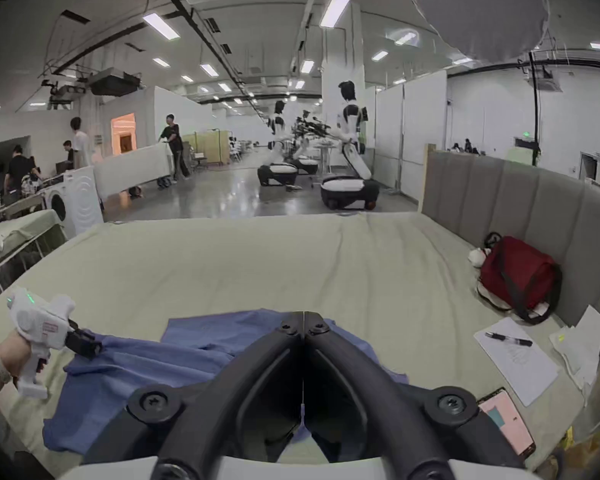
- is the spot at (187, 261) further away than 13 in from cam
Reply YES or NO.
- YES.
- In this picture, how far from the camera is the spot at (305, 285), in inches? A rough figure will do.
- 22 in.
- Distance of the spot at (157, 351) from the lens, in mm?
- 330 mm.
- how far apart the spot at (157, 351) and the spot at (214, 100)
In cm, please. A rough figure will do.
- 875 cm.
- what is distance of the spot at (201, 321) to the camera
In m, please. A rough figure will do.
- 0.42 m.
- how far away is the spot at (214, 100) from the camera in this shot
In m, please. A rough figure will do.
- 6.57 m.
